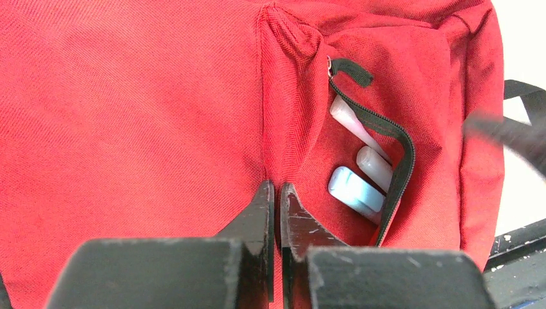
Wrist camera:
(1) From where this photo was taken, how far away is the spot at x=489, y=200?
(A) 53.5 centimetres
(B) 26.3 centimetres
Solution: B
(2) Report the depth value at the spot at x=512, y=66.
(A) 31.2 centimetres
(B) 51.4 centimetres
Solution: A
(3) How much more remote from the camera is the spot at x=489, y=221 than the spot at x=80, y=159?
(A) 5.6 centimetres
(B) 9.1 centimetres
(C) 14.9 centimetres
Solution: B
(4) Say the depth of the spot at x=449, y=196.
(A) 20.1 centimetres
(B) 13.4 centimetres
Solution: A
